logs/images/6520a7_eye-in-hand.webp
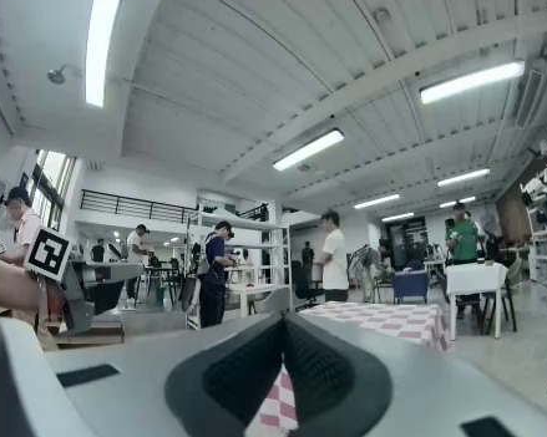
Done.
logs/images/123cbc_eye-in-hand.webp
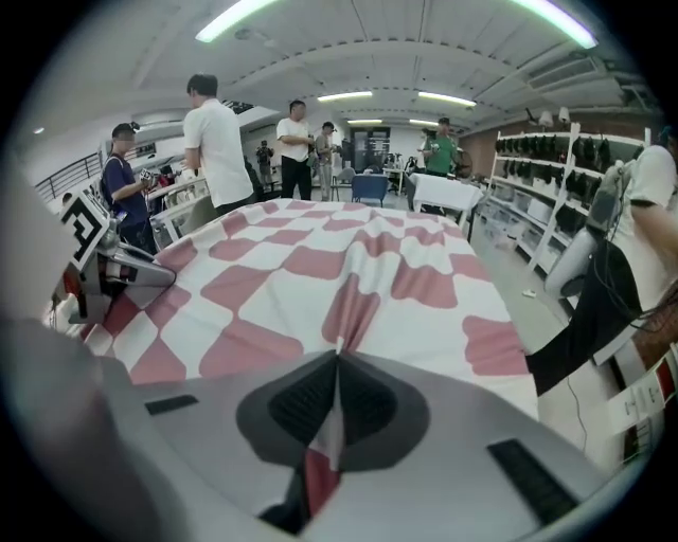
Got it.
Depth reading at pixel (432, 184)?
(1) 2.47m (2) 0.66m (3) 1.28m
3

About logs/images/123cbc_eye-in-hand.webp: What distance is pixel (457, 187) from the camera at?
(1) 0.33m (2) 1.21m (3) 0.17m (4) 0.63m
2

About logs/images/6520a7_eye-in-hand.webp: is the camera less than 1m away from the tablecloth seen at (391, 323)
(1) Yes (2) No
1

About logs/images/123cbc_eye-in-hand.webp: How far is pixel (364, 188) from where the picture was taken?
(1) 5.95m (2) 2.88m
2

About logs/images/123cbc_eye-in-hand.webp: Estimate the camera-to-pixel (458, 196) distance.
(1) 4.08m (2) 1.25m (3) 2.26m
2

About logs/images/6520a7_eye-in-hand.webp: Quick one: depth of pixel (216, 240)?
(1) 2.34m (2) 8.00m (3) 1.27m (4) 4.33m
1

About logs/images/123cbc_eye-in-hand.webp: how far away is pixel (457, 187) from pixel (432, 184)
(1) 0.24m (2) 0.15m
1

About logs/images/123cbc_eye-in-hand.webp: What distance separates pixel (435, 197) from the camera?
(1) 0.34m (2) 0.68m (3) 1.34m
3

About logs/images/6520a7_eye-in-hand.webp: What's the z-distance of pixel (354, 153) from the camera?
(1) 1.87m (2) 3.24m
2

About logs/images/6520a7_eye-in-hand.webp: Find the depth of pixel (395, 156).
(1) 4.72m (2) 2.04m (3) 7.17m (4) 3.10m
4

